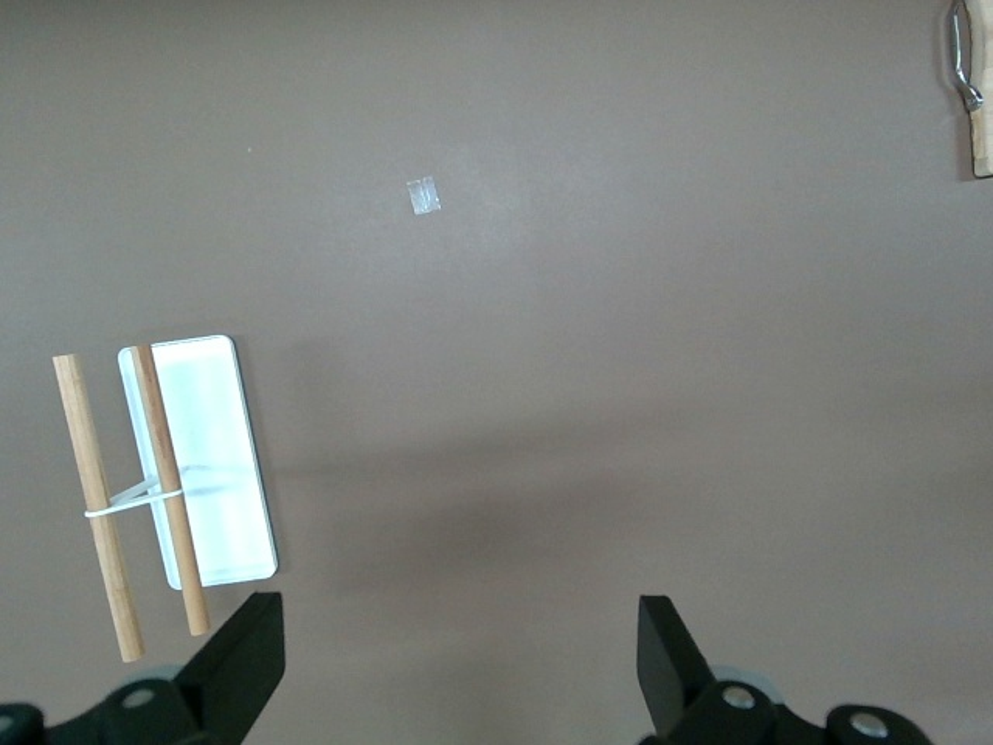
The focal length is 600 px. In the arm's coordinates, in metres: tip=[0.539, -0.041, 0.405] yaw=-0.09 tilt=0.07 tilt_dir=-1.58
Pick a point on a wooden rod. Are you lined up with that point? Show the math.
Wooden rod: at (67, 365)
Spot straight below the gripper: (488, 377)
Gap right in the picture ≈ -0.301 m
Gap up in the picture ≈ 0.036 m
Picture right, in the arm's axes = (cos(yaw), sin(yaw)) = (cos(-0.09), sin(-0.09)) = (0.996, -0.090)
Picture up, in the arm's axes = (-sin(yaw), cos(yaw)) = (0.090, 0.996)
Move = gap right × picture right + gap up × picture up = -0.301 × (0.996, -0.090) + 0.036 × (0.090, 0.996) = (-0.297, 0.063) m
Goal = tip + move = (0.539, -0.041) + (-0.297, 0.063) = (0.242, 0.022) m
Distance to move = √((-0.297)² + 0.063²) = 0.304 m
Lined up (within 0.02 m)? 0.304 ≥ 0.02, so no
